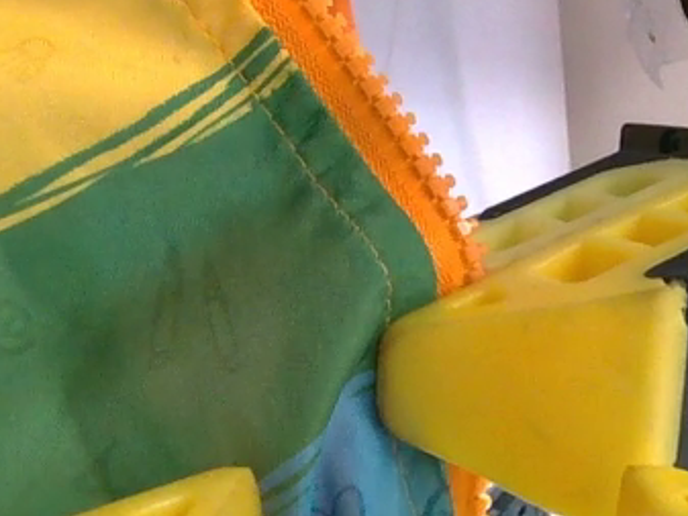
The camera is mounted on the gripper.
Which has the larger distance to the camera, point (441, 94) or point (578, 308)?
Point (441, 94).
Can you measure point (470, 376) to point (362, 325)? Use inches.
Approx. 0.6 inches.
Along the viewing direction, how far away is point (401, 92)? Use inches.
Approx. 16.5 inches.
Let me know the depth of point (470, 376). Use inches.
Approx. 4.2 inches.
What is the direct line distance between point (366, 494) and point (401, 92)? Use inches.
Approx. 13.0 inches.
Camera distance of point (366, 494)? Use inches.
Approx. 4.4 inches.
